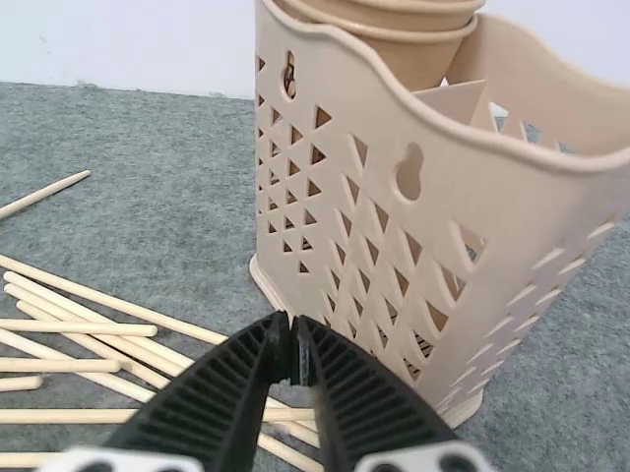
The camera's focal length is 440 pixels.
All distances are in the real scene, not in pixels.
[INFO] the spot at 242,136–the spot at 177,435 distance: 319 mm
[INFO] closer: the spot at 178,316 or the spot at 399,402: the spot at 399,402
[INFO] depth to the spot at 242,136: 375 mm
